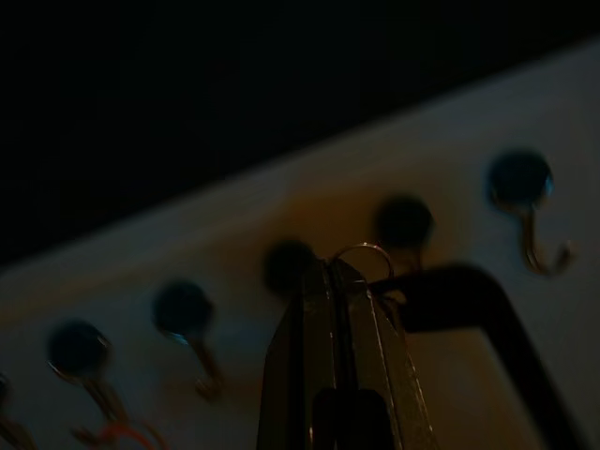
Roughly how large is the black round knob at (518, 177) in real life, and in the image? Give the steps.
Actual span: about 2.1 cm
Edge pixels: (488, 177), (551, 177)
Apparent span = 551 - 488 = 63 px
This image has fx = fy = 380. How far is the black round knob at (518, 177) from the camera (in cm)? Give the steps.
Distance = focal length * actual span / apparent span = 380 * 2.1 / 63 = 12.7 cm
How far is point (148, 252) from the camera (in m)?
0.135
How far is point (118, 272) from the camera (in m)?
0.136
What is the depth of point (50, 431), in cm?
13.9
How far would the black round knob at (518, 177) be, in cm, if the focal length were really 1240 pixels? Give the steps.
Distance = focal length * actual span / apparent span = 1240 * 2.1 / 63 = 41.3 cm
